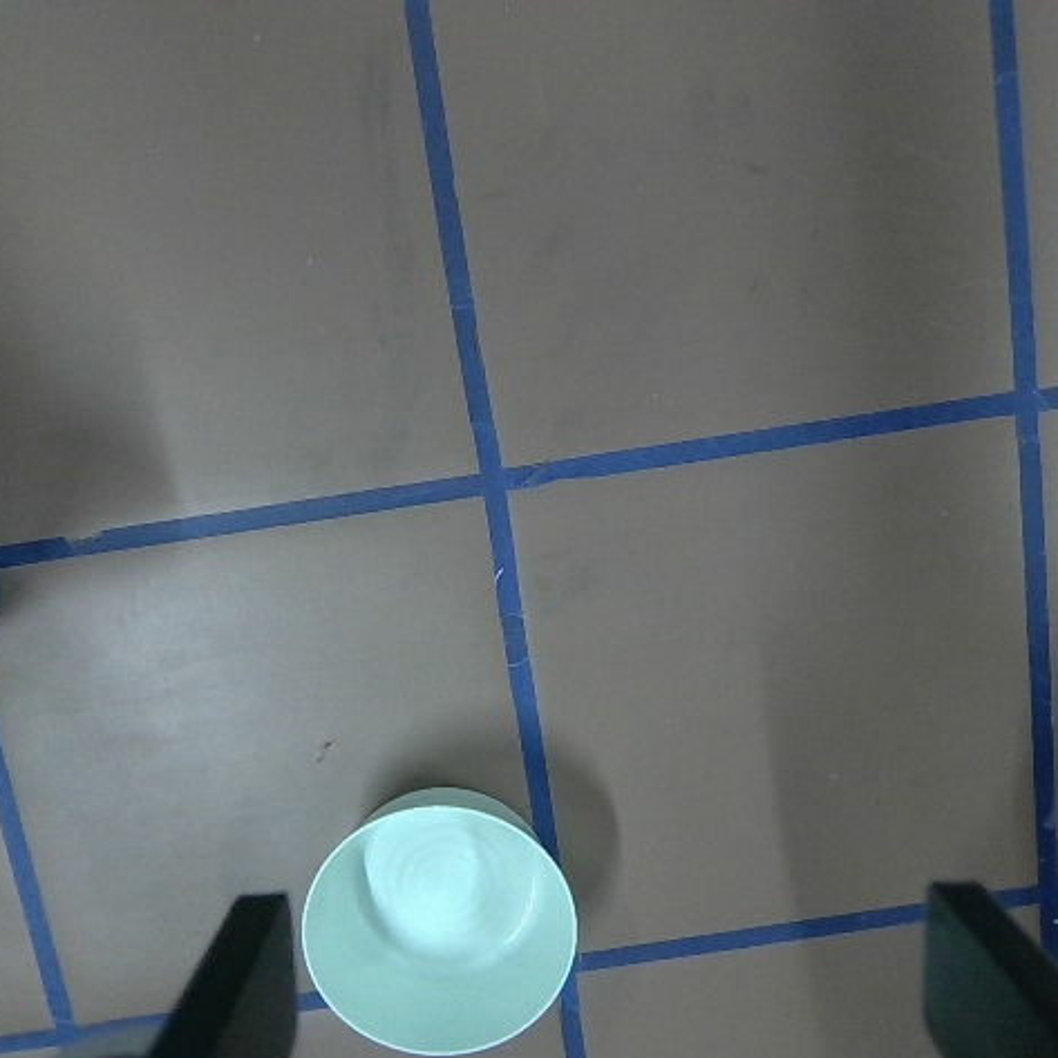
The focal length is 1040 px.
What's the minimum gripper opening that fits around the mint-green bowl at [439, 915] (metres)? Approx. 0.114 metres
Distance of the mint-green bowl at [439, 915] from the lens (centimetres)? Approx. 49.5 centimetres
